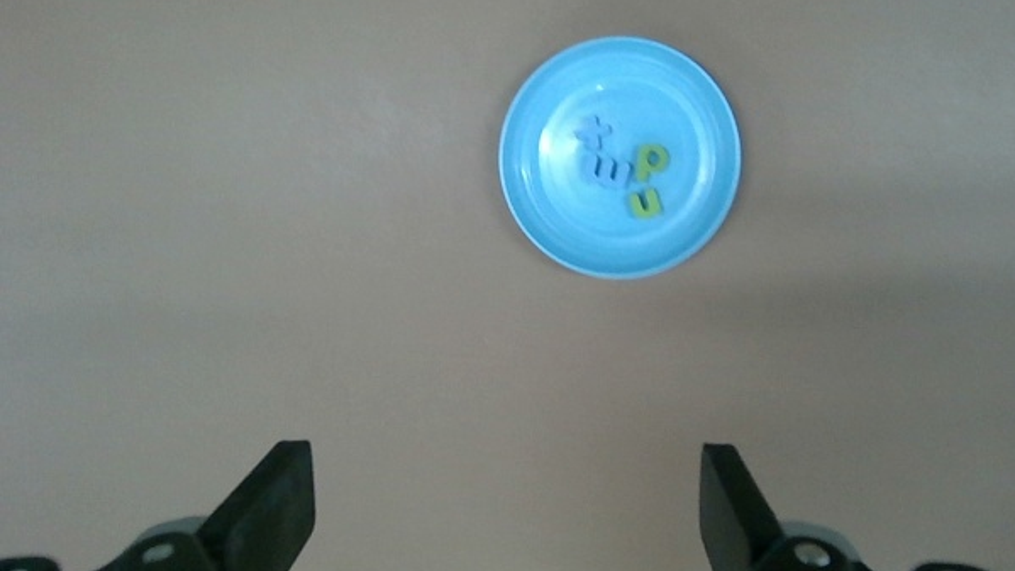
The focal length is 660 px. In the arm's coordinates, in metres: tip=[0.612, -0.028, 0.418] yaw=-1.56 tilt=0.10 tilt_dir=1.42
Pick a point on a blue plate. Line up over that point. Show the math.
Blue plate: pixel (619, 136)
Where the gripper would land: (581, 271)
Offset right in the picture ≈ 0.033 m
Offset up in the picture ≈ 0.115 m
Picture right, in the arm's axes = (cos(yaw), sin(yaw)) = (cos(-1.56), sin(-1.56)) = (0.011, -1.000)
Picture up, in the arm's axes = (-sin(yaw), cos(yaw)) = (1.000, 0.011)
Move = offset right · picture right + offset up · picture up = 0.033 · (0.011, -1.000) + 0.115 · (1.000, 0.011) = (0.115, -0.032) m
Target = tip + move = (0.612, -0.028) + (0.115, -0.032) = (0.727, -0.060) m
Distance to move = √(0.115² + (-0.032)²) = 0.119 m
Lined up to begin with (within 0.02 m)? 0.119 ≥ 0.02, so no
